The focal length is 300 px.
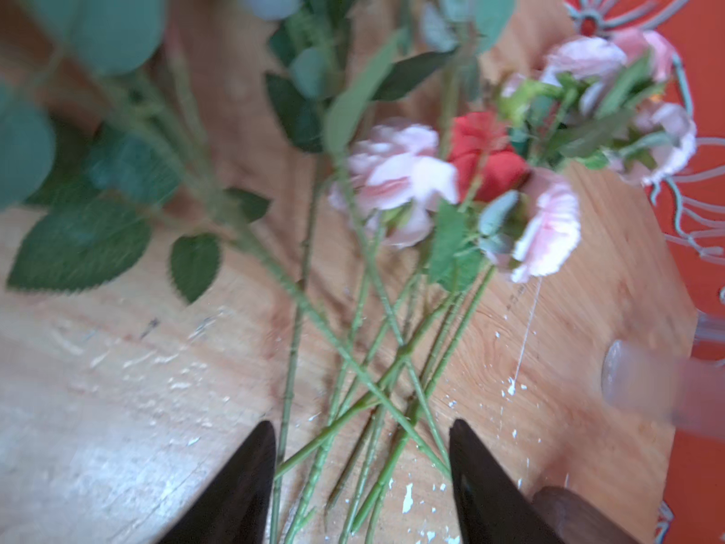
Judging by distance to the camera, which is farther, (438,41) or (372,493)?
(372,493)

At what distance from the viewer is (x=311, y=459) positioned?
0.632 feet

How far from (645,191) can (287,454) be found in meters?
0.635

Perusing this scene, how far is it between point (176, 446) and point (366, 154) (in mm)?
168

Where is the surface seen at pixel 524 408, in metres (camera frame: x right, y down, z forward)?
(0.164, 0.129, 0.316)

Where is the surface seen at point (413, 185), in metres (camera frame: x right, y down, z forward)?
(0.027, -0.044, 0.163)

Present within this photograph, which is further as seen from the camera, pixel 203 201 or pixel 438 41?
pixel 438 41

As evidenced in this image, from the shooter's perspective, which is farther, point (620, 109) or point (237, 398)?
point (620, 109)

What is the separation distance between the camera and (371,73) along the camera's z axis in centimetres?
13.1

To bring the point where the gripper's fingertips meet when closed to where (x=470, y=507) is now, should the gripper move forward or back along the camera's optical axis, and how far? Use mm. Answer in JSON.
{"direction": "back", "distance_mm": 27}

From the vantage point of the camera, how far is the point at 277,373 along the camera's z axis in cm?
17.8

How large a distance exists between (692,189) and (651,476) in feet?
1.462

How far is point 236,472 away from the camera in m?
0.074

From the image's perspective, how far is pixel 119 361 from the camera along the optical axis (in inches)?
5.48

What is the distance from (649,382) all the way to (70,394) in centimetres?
53.8

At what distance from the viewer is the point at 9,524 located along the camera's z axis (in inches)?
4.88

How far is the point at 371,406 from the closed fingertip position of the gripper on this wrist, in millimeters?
124

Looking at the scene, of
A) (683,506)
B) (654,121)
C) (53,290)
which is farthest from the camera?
(683,506)

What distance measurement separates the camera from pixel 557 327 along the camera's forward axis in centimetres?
34.3

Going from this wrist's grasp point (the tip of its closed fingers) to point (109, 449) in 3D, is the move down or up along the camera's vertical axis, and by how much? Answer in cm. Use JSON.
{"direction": "down", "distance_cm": 2.8}

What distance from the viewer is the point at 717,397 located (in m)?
0.335

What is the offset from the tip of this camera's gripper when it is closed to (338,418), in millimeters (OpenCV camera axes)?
(-14, 38, 99)

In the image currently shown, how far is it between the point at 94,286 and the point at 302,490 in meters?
0.155

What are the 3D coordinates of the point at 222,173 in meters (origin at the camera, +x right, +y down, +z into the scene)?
(-0.073, -0.048, 0.156)

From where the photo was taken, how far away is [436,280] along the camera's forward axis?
196mm

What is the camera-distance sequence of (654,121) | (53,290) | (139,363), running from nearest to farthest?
(53,290) → (139,363) → (654,121)

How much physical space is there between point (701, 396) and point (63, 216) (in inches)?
22.20
